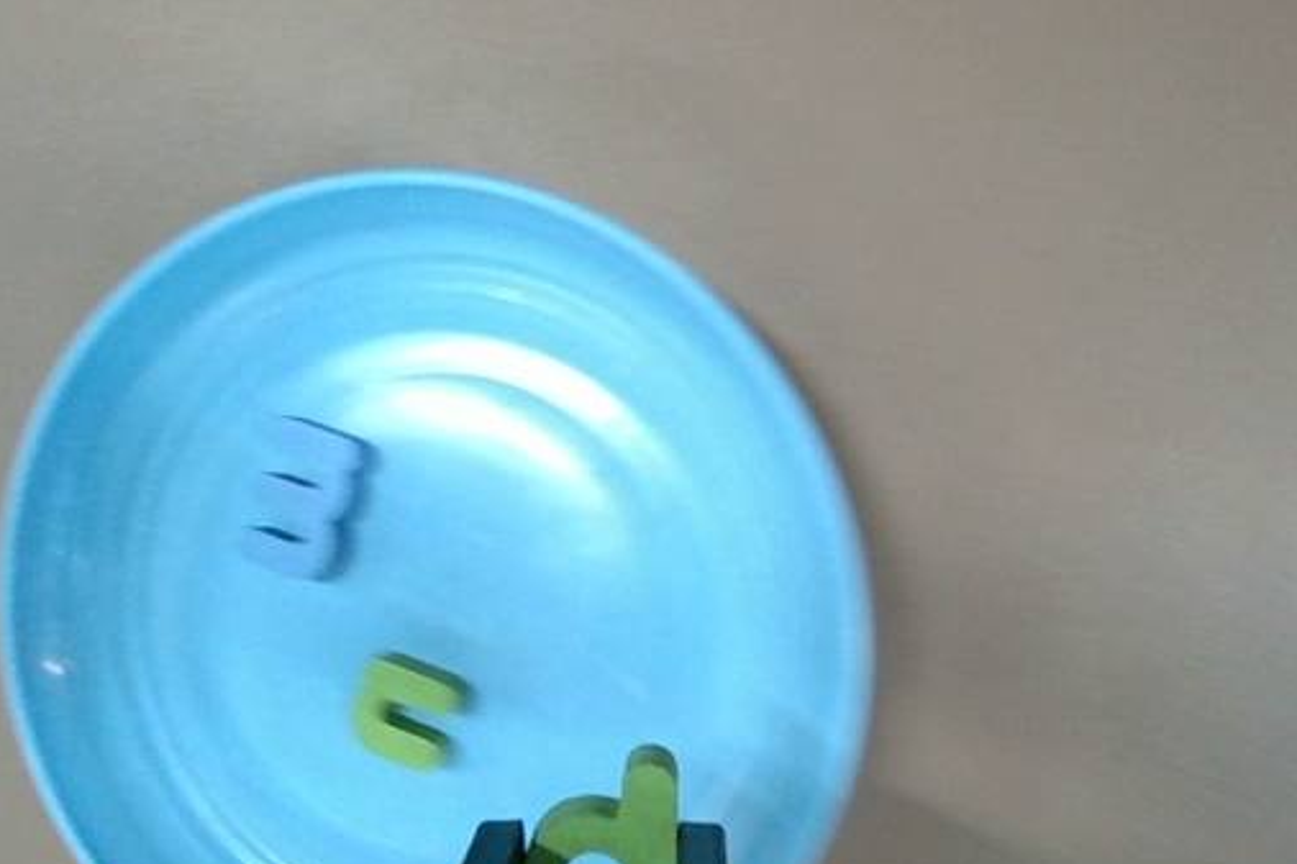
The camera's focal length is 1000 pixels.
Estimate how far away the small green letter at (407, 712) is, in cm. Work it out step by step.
Actual size: about 2.5 cm
Endpoints: (391, 760), (424, 663)
Size in the image = sqrt((424 - 391)^2 + (760 - 663)^2) = 102 px
Distance from the camera = focal length * actual size / size in the image = 1000 * 2.5 / 102 = 24.5 cm
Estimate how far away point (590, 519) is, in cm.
22.7
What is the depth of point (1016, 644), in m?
0.218
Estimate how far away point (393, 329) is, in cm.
22.7
